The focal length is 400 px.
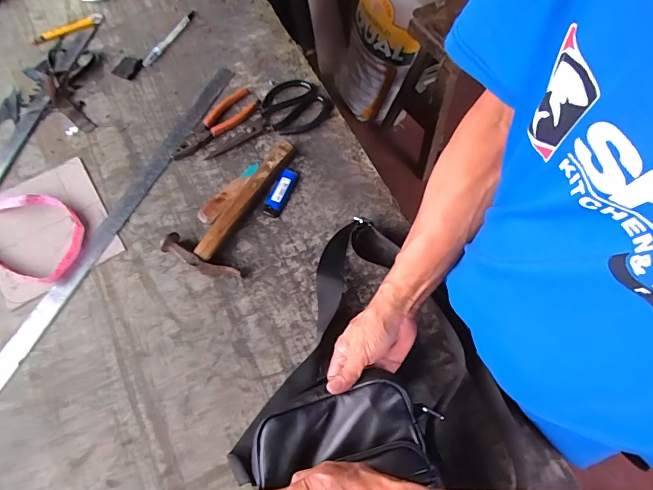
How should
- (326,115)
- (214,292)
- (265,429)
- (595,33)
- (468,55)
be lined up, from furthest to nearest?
1. (326,115)
2. (214,292)
3. (265,429)
4. (468,55)
5. (595,33)

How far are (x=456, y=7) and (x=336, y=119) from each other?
2.474 feet

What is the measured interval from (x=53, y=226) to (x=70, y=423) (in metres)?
0.28

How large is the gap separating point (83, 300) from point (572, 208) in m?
0.58

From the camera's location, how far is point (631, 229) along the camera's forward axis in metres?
0.21

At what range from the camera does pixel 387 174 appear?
158.7 centimetres

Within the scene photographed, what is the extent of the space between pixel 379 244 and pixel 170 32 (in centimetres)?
56.6

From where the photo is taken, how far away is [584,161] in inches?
8.64

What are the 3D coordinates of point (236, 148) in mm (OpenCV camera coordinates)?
(-145, -156, 641)

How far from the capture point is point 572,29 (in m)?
0.25

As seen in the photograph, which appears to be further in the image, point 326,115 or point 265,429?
point 326,115

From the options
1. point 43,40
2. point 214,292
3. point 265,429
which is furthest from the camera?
point 43,40

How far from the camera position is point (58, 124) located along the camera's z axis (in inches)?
26.00

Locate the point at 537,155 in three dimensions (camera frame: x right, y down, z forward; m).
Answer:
(0.144, -0.061, 0.271)

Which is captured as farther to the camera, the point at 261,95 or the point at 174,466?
the point at 261,95

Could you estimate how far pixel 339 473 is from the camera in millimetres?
378

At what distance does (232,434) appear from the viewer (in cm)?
48.0

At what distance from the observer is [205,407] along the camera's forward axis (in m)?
0.49

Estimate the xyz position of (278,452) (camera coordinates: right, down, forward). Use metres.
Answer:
(-0.051, 0.221, 0.423)

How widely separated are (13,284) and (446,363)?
0.59m

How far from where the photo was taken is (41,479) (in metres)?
0.46

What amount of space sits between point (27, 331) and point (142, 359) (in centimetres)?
16.3

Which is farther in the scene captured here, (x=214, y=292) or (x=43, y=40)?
(x=43, y=40)
